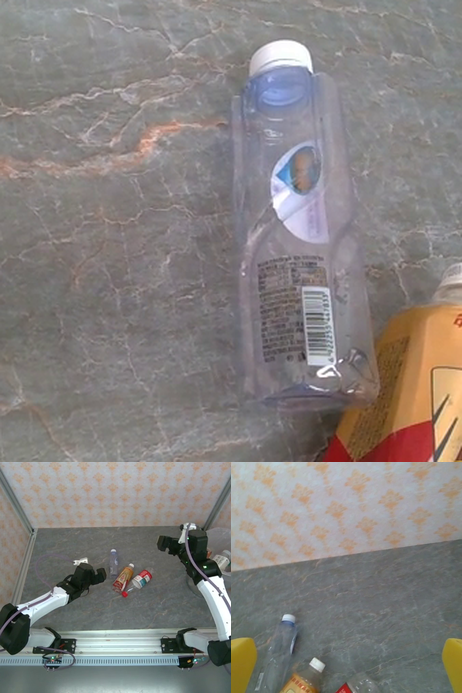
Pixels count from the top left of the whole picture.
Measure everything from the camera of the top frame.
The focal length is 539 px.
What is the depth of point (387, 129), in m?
0.342
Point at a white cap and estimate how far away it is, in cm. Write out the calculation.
Location: (281, 55)
Edge pixels: (251, 59), (309, 54)
Span in the image = sqrt((309 - 251)^2 + (59 - 54)^2) = 58 px
Actual span: about 2.9 cm
Depth = focal length * actual span / span in the image = 539 * 2.9 / 58 = 26.9 cm
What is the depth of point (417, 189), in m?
0.333
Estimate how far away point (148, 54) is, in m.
0.288
